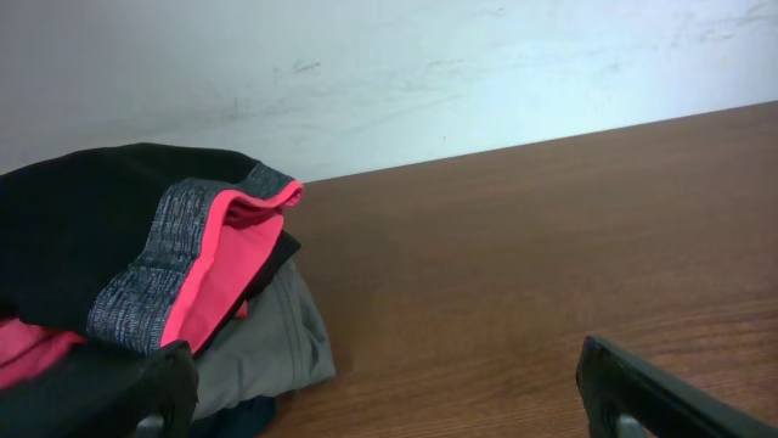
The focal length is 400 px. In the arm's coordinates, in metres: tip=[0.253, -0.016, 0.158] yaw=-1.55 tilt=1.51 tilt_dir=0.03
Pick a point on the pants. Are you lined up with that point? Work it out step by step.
Pants: pixel (84, 225)
Spot straight below the gripper: below the image
Error right in the image ≈ -0.182 m
Error up in the image ≈ 0.130 m
Image right, in the arm's axes = (cos(yaw), sin(yaw)) = (cos(-1.55), sin(-1.55)) = (0.021, -1.000)
Image up, in the arm's axes = (-sin(yaw), cos(yaw)) = (1.000, 0.021)
Move = error right * image right + error up * image up = -0.182 * (0.021, -1.000) + 0.130 * (1.000, 0.021) = (0.126, 0.185) m
Target = tip + move = (0.253, -0.016) + (0.126, 0.185) = (0.379, 0.169) m
Length of the move = sqrt(0.126^2 + 0.185^2) = 0.224 m
Lined up (within 0.02 m)? 0.224 >= 0.02, so no
